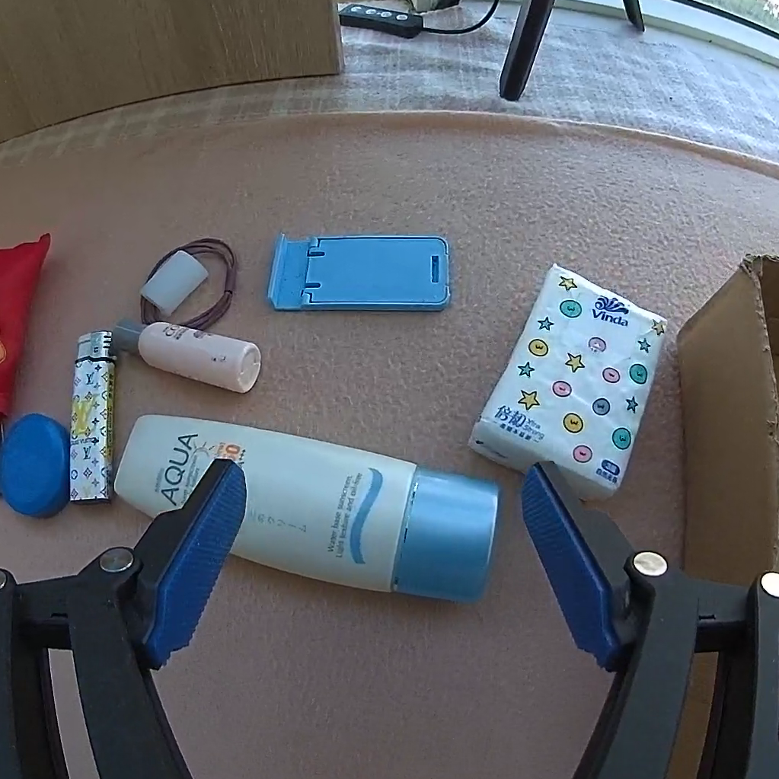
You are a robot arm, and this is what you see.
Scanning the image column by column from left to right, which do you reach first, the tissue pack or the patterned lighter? the patterned lighter
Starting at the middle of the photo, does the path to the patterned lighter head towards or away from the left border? towards
